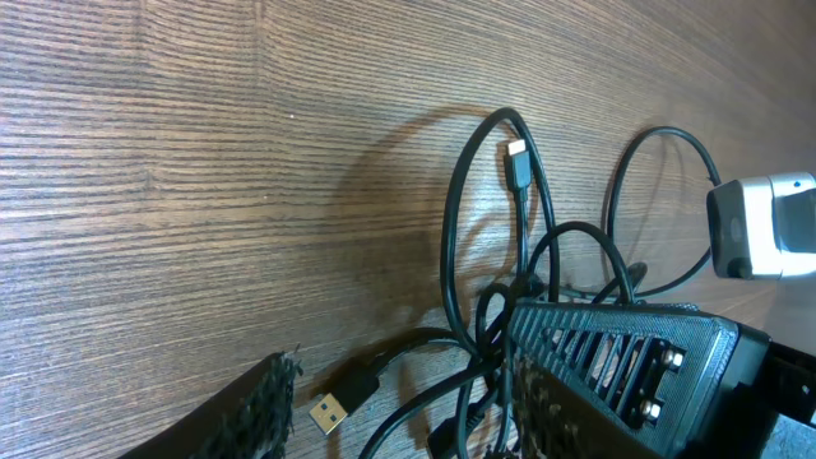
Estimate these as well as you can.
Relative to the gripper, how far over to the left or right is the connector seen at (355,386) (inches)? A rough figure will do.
left 1in

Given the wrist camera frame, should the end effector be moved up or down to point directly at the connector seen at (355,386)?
down

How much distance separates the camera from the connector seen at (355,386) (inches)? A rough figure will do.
7in

